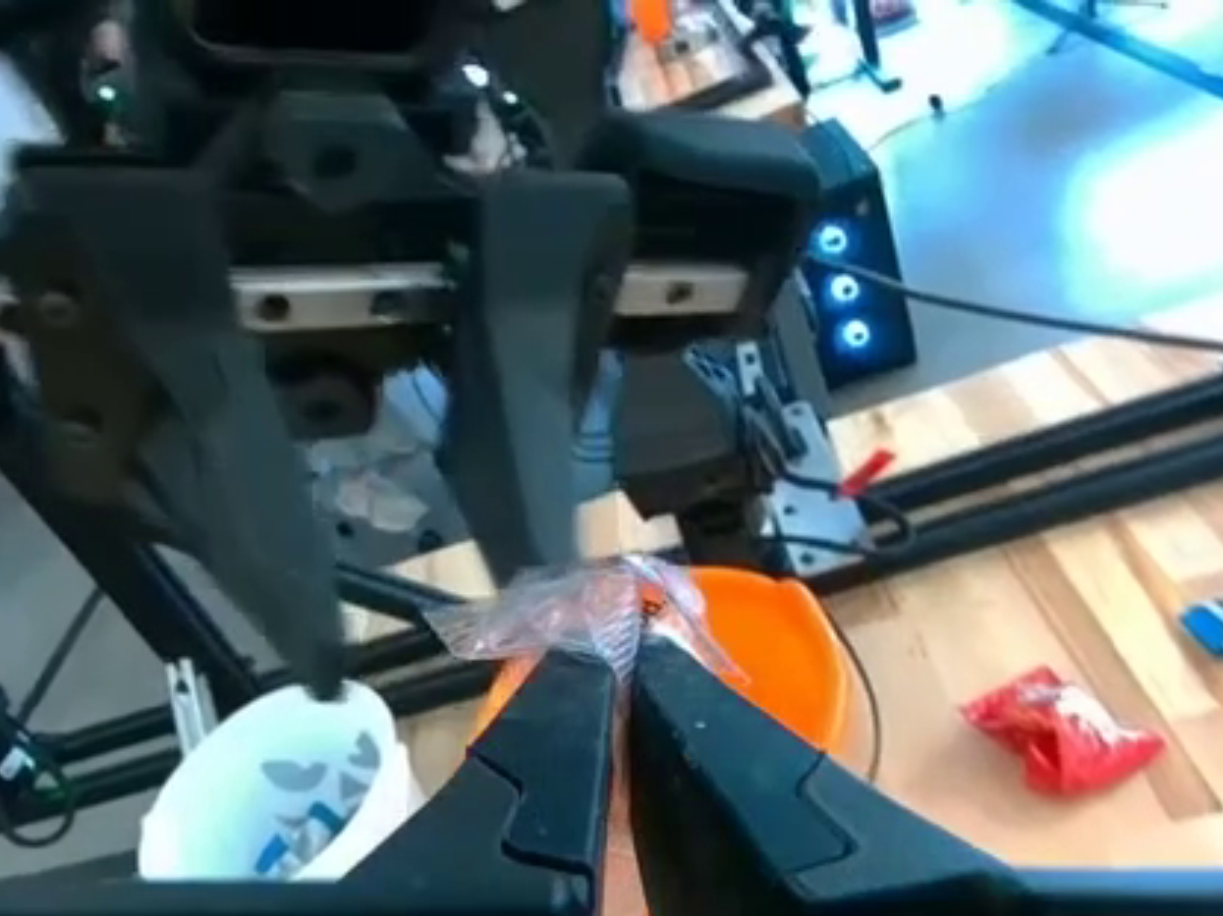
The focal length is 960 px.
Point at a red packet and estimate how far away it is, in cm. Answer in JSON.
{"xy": [1041, 717], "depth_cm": 45.3}
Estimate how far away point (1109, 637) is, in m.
0.50
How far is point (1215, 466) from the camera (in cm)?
54.9
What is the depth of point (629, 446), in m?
0.56
